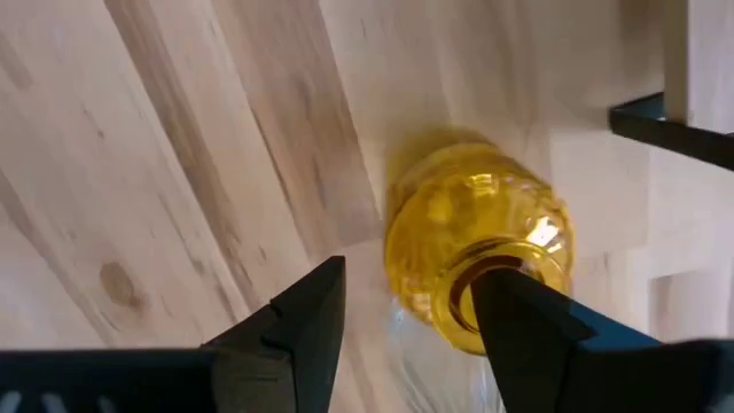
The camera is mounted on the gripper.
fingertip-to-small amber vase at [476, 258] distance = 0.8 in.
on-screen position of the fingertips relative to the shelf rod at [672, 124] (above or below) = Below.
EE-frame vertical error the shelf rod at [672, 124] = 1.4 in up.
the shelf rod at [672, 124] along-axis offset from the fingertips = 1.6 in.
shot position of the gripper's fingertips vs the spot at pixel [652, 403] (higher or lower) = Higher.
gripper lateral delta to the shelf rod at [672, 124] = 3.9 in right.
